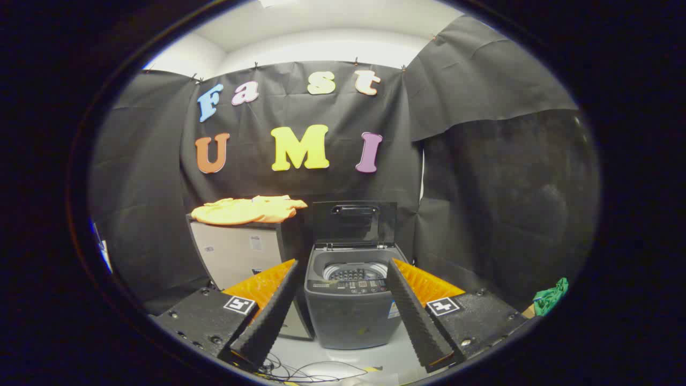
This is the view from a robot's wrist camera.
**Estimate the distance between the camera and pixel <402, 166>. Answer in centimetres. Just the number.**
108.8

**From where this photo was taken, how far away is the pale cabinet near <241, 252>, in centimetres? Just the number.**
42.9

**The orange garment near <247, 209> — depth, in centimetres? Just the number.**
46.3

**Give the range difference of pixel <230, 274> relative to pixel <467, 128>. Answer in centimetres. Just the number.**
-16.6

